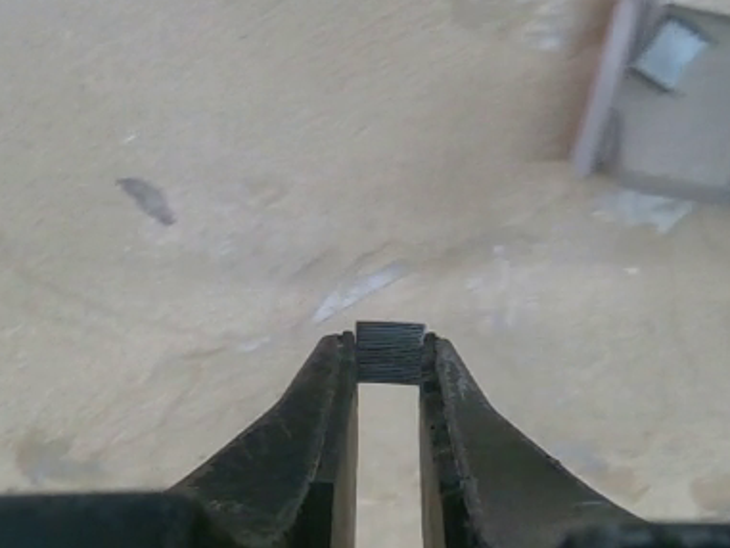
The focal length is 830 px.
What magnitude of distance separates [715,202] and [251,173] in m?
0.102

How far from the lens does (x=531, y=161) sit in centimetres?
17.9

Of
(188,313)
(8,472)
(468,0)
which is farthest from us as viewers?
(8,472)

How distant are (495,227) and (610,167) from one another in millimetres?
28

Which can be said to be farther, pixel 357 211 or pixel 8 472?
pixel 8 472

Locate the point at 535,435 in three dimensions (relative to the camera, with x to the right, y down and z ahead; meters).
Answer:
(0.043, 0.040, 0.207)

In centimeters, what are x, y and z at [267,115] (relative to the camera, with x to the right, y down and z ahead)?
(-2.1, -3.4, 17.7)

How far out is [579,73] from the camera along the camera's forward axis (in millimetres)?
171

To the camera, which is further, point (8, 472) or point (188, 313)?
point (8, 472)

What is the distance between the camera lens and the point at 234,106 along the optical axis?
0.177 metres

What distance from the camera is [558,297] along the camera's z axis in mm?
192

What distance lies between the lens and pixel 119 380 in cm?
20.6

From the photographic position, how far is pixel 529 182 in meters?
0.181

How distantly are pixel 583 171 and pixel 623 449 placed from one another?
0.245ft

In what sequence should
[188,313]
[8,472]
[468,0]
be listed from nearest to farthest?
[468,0]
[188,313]
[8,472]

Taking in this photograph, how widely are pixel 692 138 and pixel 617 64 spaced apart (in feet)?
0.078

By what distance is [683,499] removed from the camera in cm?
21.4

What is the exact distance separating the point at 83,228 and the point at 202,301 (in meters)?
0.031

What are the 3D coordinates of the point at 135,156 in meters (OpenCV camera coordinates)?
(-0.050, -0.026, 0.182)

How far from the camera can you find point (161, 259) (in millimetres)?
192

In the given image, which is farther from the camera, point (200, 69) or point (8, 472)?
point (8, 472)

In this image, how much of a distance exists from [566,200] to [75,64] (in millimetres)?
109

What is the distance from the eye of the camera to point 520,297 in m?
0.192
